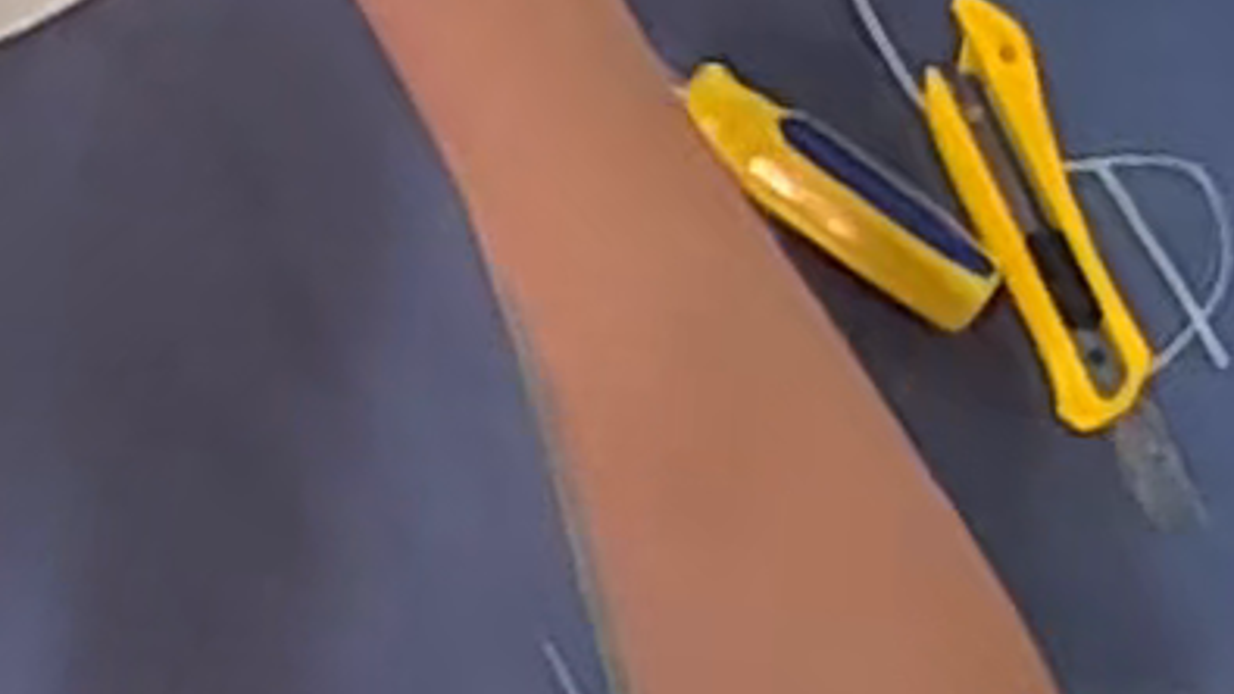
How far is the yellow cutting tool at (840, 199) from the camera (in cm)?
70.8
